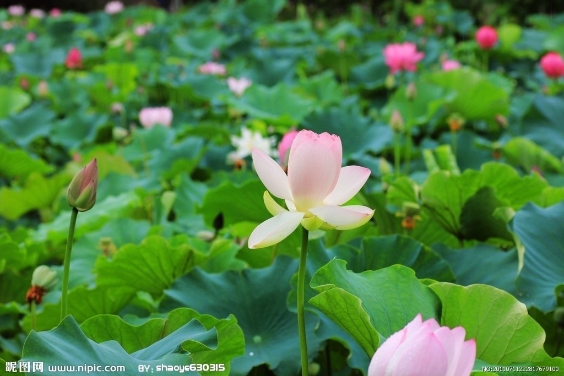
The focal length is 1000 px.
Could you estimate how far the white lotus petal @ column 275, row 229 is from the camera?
~145.4 cm
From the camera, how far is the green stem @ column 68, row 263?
~163.5 cm
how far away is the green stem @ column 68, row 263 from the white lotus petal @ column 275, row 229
~39.1 cm
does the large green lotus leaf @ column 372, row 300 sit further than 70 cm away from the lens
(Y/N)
Y
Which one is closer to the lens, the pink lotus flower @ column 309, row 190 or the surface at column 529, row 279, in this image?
the pink lotus flower @ column 309, row 190
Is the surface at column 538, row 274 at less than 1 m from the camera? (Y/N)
N
